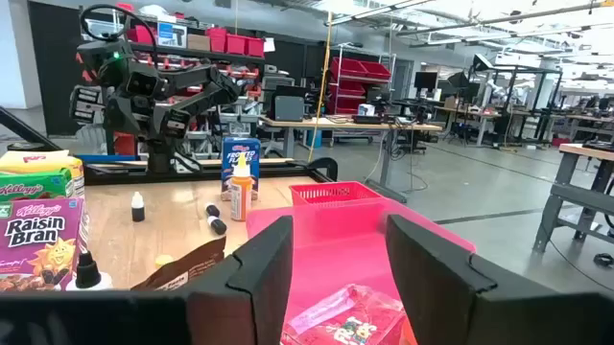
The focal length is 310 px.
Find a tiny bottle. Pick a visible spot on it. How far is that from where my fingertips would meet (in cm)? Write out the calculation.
Where the fingertips would meet: pixel (338, 226), depth ≈ 10.9 cm
Tiny bottle: pixel (242, 181), depth ≈ 52.6 cm
Forward = object depth − fingertip depth = 52.6 − 10.9 = 41.7 cm
Right of the fingertips ≈ -12.3 cm
Down from the fingertips ≈ -0.6 cm
Distance = √(forward² + right² + down²) = √(41.7² + (-12.3)² + (-0.6)²) = 43.5 cm
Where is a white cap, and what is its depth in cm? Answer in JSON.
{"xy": [137, 197], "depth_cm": 50.9}
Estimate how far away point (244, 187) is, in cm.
52.9
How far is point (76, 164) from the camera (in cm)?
39.8
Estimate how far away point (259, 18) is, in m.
4.91
